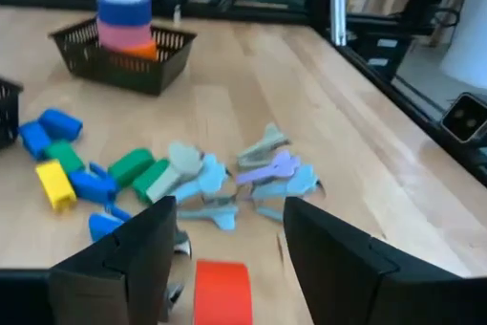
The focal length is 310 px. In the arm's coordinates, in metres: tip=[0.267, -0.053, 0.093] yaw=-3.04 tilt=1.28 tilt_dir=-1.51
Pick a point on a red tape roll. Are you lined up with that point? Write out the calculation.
Red tape roll: at (222, 301)
Going straight down, the gripper lands at: (211, 286)
Gap right in the image ≈ 0.005 m
Gap up in the image ≈ -0.007 m
Image right, in the arm's axes = (cos(yaw), sin(yaw)) = (cos(-3.04), sin(-3.04)) = (-0.995, -0.101)
Image up, in the arm's axes = (-sin(yaw), cos(yaw)) = (0.101, -0.995)
Move = gap right × image right + gap up × image up = 0.005 × (-0.995, -0.101) + (-0.007) × (0.101, -0.995) = (-0.006, 0.006) m
Goal = tip + move = (0.267, -0.053) + (-0.006, 0.006) = (0.261, -0.047) m
Length of the move = √((-0.006)² + 0.006²) = 0.008 m
Lined up (within 0.02 m)? 0.008 < 0.02, so yes
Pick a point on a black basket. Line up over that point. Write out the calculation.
Black basket: at (105, 66)
Going straight down, the gripper lands at: (211, 286)
Gap right in the image ≈ -0.118 m
Gap up in the image ≈ 0.286 m
Image right, in the arm's axes = (cos(yaw), sin(yaw)) = (cos(-3.04), sin(-3.04)) = (-0.995, -0.101)
Image up, in the arm's axes = (-sin(yaw), cos(yaw)) = (0.101, -0.995)
Move = gap right × image right + gap up × image up = -0.118 × (-0.995, -0.101) + 0.286 × (0.101, -0.995) = (0.146, -0.273) m
Goal = tip + move = (0.267, -0.053) + (0.146, -0.273) = (0.413, -0.326) m
Length of the move = √(0.146² + (-0.273)²) = 0.310 m
Lined up before moving (within 0.02 m)? 0.310 ≥ 0.02, so no
